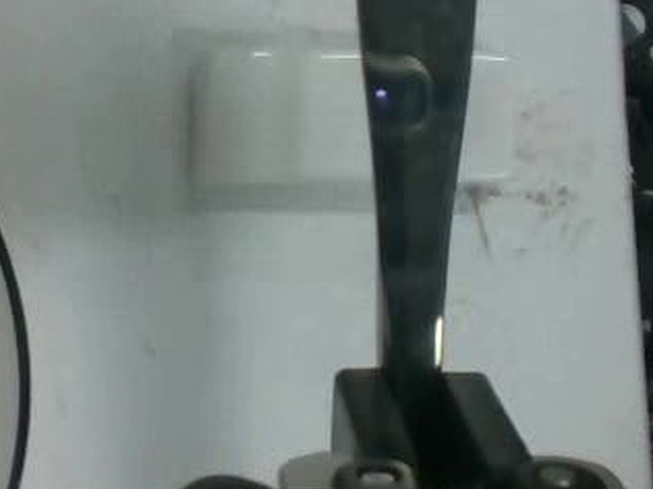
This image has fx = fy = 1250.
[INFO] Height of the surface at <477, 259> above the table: 0.0 centimetres
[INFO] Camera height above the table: 29.7 centimetres
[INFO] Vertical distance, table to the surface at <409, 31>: 12.6 centimetres
